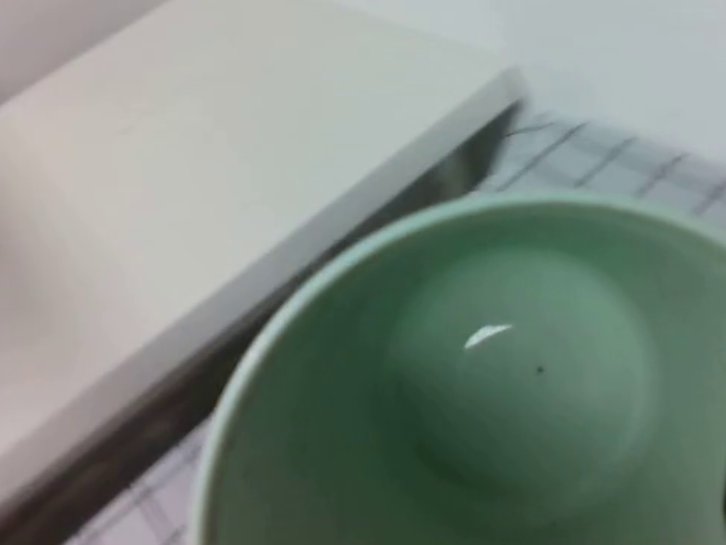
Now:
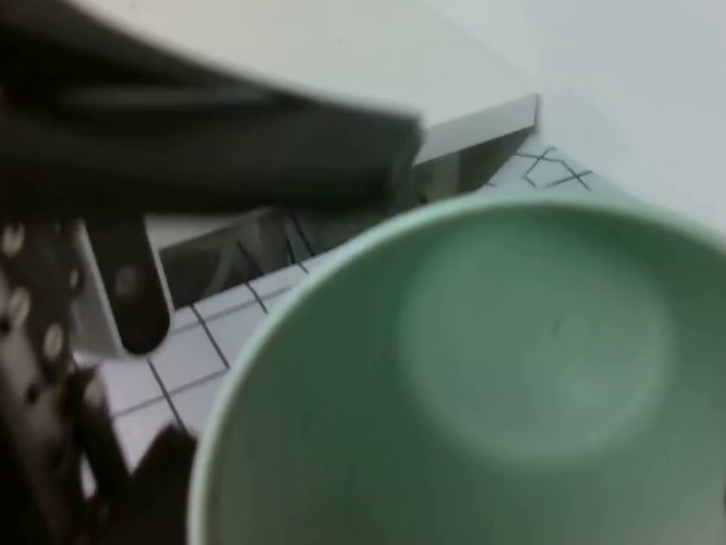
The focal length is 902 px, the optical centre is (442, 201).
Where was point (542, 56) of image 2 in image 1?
[353, 95]
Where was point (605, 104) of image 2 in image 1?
[417, 120]
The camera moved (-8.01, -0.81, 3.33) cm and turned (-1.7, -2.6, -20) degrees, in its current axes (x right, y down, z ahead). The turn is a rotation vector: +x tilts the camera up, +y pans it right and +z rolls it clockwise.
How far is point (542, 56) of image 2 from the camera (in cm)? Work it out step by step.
Match in image 1: (353, 95)
Lens distortion: small
With the camera's turn undone = (353, 95) rotated by (1.7, 2.6, 20) degrees = (439, 52)
Disparity in x = 439 - 542 = -103 px
Pixels from centre = 439 - 442 = -3 px
Depth = (focal length * move right - pixels from centre * move ahead) / disparity = (902 * (-8.01) - (-3) * 3.33) / (-103) = (-7225.02 - (-9.99)) / (-103) = -7215.03 / (-103) = 70.0 cm
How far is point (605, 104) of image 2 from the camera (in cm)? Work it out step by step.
Match in image 1: (417, 120)
Lens distortion: small
With the camera's turn undone = (417, 120) rotated by (1.7, 2.6, 20) degrees = (491, 97)
Disparity in x = 491 - 605 = -114 px
Pixels from centre = 491 - 442 = 49 px
Depth = (focal length * move right - pixels from centre * move ahead) / disparity = (902 * (-8.01) - 49 * 3.33) / (-114) = (-7225.02 - 163.17) / (-114) = -7388.19 / (-114) = 64.8 cm
